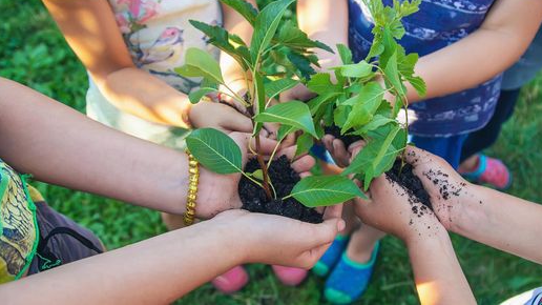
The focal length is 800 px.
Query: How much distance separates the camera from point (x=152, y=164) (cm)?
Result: Approximately 80.4 cm.
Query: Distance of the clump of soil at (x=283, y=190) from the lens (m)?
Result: 0.799 m or so.
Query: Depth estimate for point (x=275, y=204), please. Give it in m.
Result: I'd estimate 0.777 m.
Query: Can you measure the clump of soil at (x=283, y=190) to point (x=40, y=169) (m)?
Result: About 0.235 m.
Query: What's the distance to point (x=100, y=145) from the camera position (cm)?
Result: Point (x=100, y=145) sits about 79.1 cm away.
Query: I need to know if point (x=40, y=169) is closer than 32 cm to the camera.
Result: Nope.
